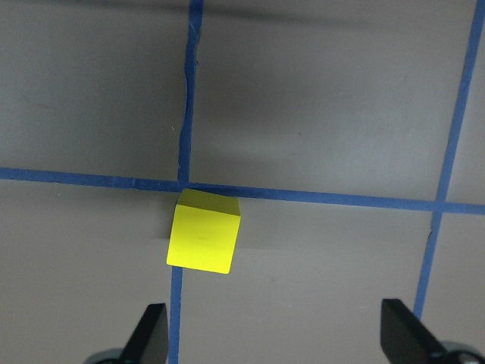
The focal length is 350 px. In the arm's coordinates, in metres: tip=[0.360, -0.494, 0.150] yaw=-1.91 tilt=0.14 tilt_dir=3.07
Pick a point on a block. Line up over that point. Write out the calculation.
Block: pixel (202, 241)
Going straight down, the gripper lands at: (251, 207)
Error right in the image ≈ -0.040 m
Error up in the image ≈ -0.009 m
Image right, in the arm's axes = (cos(yaw), sin(yaw)) = (cos(-1.91), sin(-1.91)) = (-0.333, -0.943)
Image up, in the arm's axes = (-sin(yaw), cos(yaw)) = (0.943, -0.333)
Move = error right × image right + error up × image up = -0.040 × (-0.333, -0.943) + (-0.009) × (0.943, -0.333) = (0.005, 0.041) m
Target = tip + move = (0.360, -0.494) + (0.005, 0.041) = (0.365, -0.453) m
Distance to move = √(0.005² + 0.041²) = 0.041 m
Lined up to begin with (within 0.02 m)? 0.041 ≥ 0.02, so no
